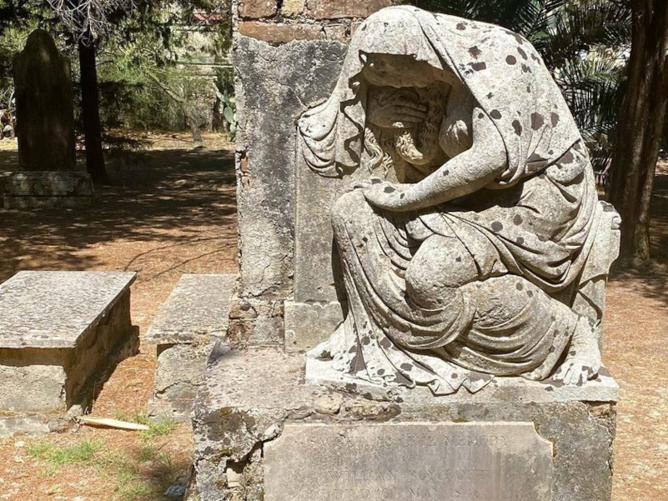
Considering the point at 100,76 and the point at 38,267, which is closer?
the point at 38,267

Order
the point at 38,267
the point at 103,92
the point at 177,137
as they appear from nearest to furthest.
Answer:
the point at 38,267
the point at 103,92
the point at 177,137

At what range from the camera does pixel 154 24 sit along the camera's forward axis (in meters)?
11.8

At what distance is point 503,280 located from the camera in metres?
2.69

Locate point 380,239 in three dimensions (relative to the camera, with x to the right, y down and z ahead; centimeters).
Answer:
(17, -4, 280)

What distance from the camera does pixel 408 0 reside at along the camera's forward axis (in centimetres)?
599

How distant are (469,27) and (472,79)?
0.20 m

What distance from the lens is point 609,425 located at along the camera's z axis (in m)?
2.78

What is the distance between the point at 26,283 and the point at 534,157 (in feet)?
12.0

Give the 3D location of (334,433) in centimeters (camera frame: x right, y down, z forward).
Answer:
(0, 63, 270)

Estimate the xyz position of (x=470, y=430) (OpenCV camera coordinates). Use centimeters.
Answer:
(47, 62, 271)

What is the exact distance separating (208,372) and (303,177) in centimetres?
83

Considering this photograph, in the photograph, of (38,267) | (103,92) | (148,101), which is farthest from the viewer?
(148,101)

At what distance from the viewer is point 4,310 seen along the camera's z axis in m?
4.45

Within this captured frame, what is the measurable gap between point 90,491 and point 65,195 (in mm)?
7705

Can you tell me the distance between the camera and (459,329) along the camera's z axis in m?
2.68

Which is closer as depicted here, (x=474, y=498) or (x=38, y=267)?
(x=474, y=498)

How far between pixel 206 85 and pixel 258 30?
55.4 feet

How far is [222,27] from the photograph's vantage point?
43.9 ft

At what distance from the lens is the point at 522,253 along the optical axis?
8.72ft

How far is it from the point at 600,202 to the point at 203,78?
57.5 ft

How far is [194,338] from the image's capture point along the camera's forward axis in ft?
14.1

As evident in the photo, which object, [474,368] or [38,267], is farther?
[38,267]
